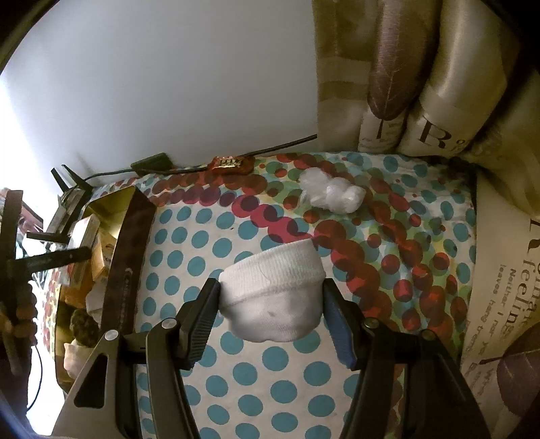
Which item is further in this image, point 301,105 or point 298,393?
point 301,105

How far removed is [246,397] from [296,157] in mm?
292

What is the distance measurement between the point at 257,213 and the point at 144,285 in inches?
6.75

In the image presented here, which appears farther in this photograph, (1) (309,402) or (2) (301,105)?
(2) (301,105)

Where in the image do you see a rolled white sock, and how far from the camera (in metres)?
[273, 297], 0.090 metres

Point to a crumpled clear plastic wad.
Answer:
(331, 192)

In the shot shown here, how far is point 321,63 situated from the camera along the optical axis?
6.22 inches

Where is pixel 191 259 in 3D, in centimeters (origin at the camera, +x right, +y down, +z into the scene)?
(-9.1, 3.5, 22.8)

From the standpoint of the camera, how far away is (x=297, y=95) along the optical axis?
21.4cm

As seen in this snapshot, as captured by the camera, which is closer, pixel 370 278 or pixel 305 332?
pixel 305 332

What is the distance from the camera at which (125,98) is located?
0.699ft

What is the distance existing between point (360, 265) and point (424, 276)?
7.2 centimetres

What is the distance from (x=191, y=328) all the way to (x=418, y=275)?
0.20 meters

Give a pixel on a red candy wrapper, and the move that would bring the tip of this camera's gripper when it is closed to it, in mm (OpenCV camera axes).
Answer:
(233,164), offset (-50, -124, 140)

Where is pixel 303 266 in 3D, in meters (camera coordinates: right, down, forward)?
(0.016, 0.018, 0.098)

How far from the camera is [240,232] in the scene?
0.763 ft

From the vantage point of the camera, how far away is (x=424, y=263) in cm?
16.8

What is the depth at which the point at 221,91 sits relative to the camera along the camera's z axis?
21.7 centimetres

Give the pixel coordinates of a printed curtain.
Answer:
(422, 84)

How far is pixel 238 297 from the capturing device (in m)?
0.10

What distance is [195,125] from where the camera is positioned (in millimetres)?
265
